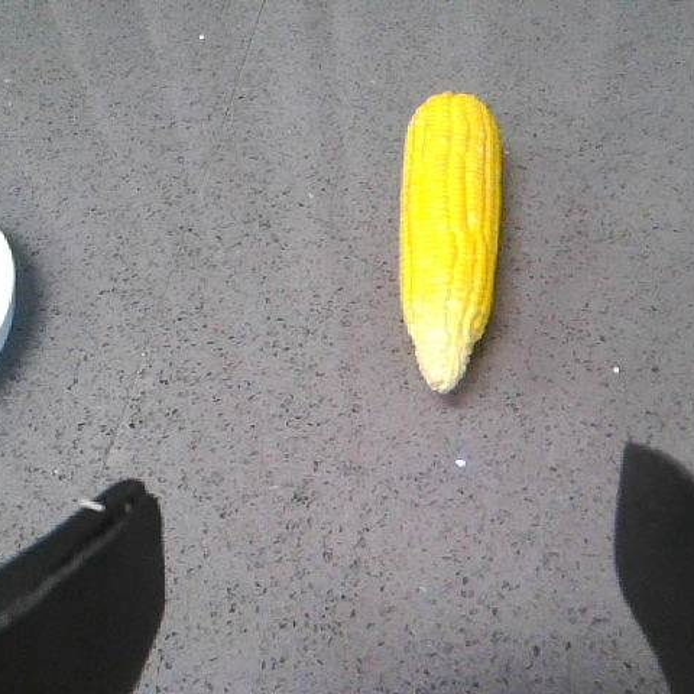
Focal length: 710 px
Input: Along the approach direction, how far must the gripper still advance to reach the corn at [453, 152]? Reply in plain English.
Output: Looking down the gripper's axis, the fingertips are behind the corn by 0.264 meters.
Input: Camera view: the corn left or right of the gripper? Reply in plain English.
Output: The lateral correction needed for the corn is to the right.
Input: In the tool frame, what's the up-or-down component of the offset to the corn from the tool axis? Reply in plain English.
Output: The gripper's vertical error to the corn, expressed in its own frame, is 0.029 meters up.
